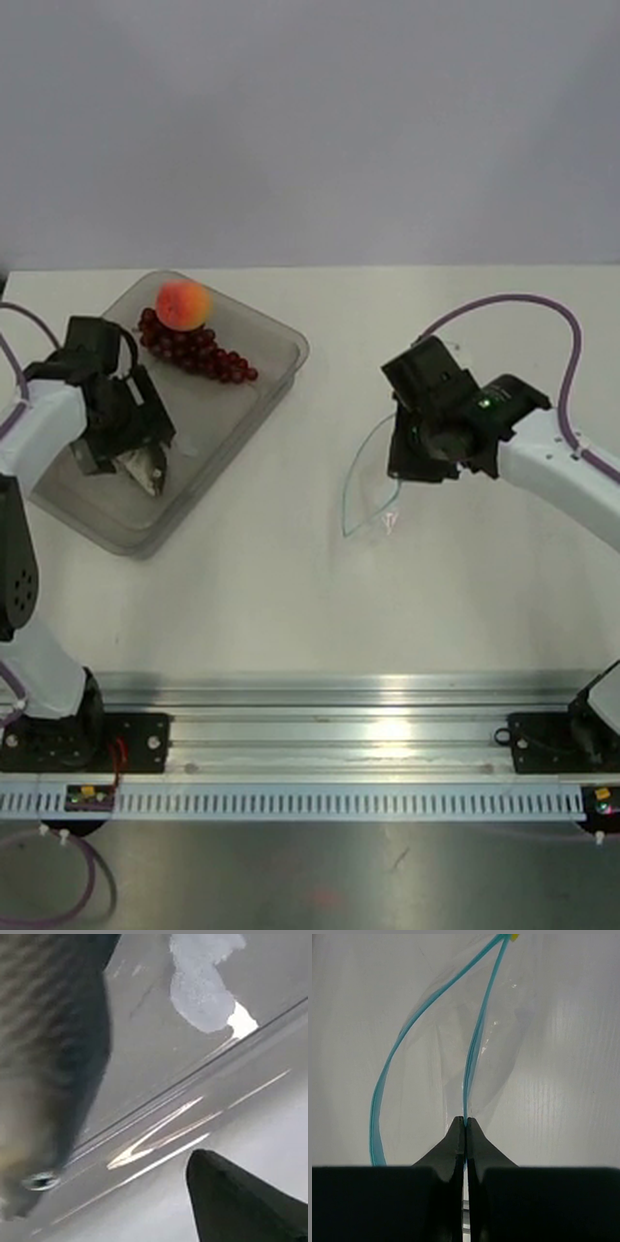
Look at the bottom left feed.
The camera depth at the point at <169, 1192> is 247 millimeters.
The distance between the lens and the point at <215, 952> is 204 millimeters.
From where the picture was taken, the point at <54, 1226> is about 236 millimeters away.
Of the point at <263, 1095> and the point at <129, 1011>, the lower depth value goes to the point at <129, 1011>.
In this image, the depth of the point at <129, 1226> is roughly 249 millimeters.
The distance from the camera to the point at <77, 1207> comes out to 235 millimeters.
